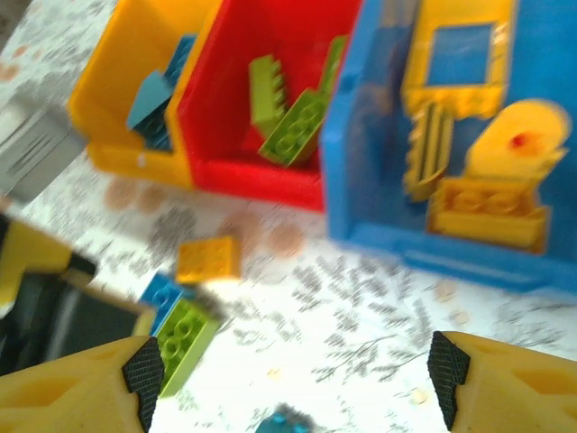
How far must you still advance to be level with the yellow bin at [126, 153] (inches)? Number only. 9.1
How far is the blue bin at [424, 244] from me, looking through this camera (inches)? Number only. 7.5
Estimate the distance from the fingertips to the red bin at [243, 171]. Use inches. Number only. 7.1
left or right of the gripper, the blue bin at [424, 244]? right
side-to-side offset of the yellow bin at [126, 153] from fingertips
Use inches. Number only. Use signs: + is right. -5.6
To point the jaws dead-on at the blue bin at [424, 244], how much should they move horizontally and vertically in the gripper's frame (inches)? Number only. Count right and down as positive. [2.8, 0.9]
